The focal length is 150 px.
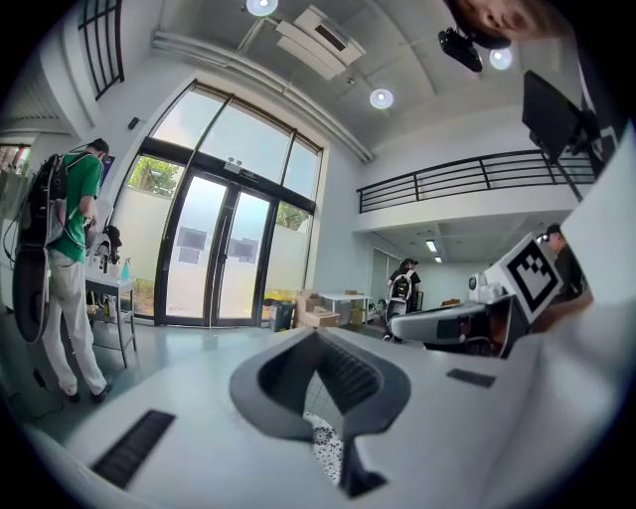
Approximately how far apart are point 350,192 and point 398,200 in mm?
1303

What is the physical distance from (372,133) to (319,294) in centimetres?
497.2

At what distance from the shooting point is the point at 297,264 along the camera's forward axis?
309.0 centimetres

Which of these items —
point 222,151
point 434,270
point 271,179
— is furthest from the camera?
point 434,270

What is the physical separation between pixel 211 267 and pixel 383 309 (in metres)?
5.17

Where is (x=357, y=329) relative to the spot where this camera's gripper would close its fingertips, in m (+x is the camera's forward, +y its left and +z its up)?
(3.023, -0.904, -1.642)

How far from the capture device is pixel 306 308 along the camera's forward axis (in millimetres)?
2425

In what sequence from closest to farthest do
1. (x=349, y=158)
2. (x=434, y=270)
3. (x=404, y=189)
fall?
1. (x=404, y=189)
2. (x=349, y=158)
3. (x=434, y=270)

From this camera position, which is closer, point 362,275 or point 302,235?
point 302,235

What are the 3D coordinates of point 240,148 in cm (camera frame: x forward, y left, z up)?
(228.9, 141.6, 198.5)

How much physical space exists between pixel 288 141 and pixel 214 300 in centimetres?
360.9

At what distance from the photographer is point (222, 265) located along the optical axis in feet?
7.01

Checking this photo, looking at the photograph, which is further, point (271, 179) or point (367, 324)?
point (367, 324)

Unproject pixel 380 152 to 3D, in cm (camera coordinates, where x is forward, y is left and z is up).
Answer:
(380.0, -189.2, 306.3)

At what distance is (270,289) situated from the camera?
267.8 cm

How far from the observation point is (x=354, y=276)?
12.812 feet

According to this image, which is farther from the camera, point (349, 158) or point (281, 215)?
point (349, 158)

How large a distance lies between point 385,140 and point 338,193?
2.32m

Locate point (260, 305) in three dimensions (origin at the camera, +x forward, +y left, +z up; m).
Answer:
(2.481, 0.985, -0.899)

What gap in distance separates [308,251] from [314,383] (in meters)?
2.43

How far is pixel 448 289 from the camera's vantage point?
5459 mm

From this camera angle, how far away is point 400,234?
422.0 centimetres

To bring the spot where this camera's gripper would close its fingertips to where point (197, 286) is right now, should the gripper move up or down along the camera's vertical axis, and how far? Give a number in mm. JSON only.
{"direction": "down", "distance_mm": 430}

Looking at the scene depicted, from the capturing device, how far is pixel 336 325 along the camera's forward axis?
2.35 m

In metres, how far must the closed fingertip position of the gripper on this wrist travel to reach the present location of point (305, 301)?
2.47

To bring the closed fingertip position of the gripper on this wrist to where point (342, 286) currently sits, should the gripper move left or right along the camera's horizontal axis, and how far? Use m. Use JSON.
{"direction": "right", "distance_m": 0.610}

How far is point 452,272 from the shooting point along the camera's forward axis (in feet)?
17.84
